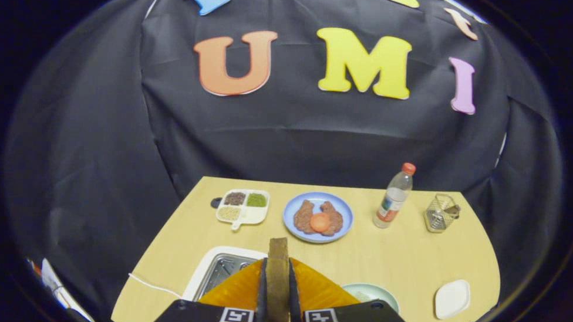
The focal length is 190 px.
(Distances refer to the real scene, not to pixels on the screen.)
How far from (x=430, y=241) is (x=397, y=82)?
2.135 ft

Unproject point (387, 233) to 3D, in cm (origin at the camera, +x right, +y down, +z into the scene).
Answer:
(30.6, 23.8, 46.5)

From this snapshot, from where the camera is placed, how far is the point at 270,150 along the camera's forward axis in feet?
2.507

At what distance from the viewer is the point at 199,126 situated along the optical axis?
705mm

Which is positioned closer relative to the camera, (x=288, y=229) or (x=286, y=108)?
(x=288, y=229)

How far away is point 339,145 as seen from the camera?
729 millimetres

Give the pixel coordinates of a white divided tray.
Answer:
(243, 206)

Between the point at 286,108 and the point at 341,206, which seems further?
the point at 286,108

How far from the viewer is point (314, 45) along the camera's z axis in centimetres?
55.8

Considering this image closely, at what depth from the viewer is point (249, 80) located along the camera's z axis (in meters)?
0.638

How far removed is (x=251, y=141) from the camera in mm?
747

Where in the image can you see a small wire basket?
(441, 212)

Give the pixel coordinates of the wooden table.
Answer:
(405, 256)

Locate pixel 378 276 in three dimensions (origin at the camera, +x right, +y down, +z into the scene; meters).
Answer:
(0.230, 0.314, 0.333)

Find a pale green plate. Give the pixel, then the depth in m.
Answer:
(377, 292), 0.272 m

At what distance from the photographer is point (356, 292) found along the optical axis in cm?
28.3

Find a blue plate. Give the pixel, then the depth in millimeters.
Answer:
(317, 216), 509 millimeters

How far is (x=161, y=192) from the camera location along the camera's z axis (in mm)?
755

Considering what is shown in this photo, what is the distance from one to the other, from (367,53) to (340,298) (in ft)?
2.536

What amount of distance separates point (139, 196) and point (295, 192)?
67.6 centimetres

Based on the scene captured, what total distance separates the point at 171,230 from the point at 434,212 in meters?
0.835

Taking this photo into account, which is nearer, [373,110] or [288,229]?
[288,229]

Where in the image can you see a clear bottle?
(394,197)
